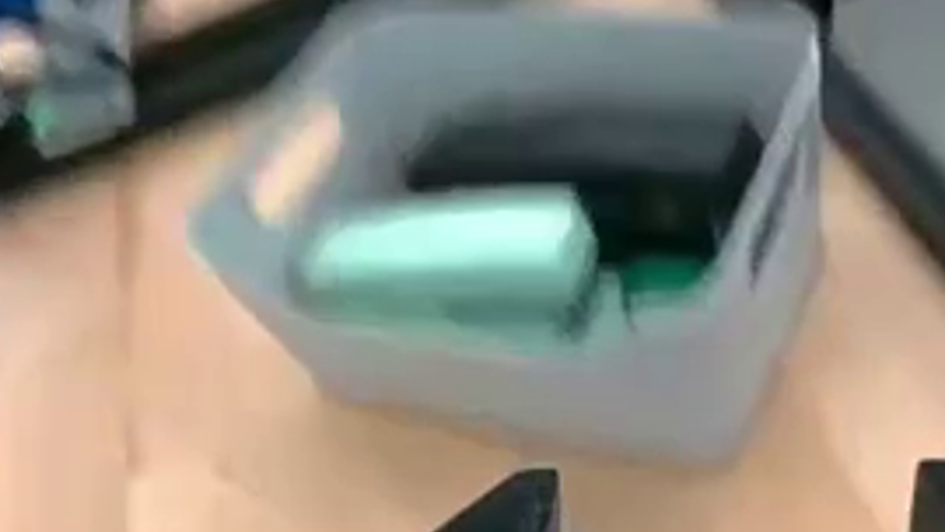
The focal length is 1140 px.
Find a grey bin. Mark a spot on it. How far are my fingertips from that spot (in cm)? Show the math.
Where the fingertips would meet: pixel (733, 509), depth ~ 10.9 cm
Grey bin: pixel (421, 61), depth ~ 44.2 cm
Ahead = object depth - fingertip depth = 44.2 - 10.9 = 33.3 cm
Right of the fingertips ~ -8.9 cm
Down from the fingertips ~ -11.8 cm
Total distance = sqrt(ahead**2 + right**2 + down**2) = sqrt(33.3**2 + (-8.9)**2 + (-11.8)**2) = 36.4 cm
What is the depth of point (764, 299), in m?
0.345
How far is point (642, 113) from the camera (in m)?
0.400
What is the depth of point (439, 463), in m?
0.395
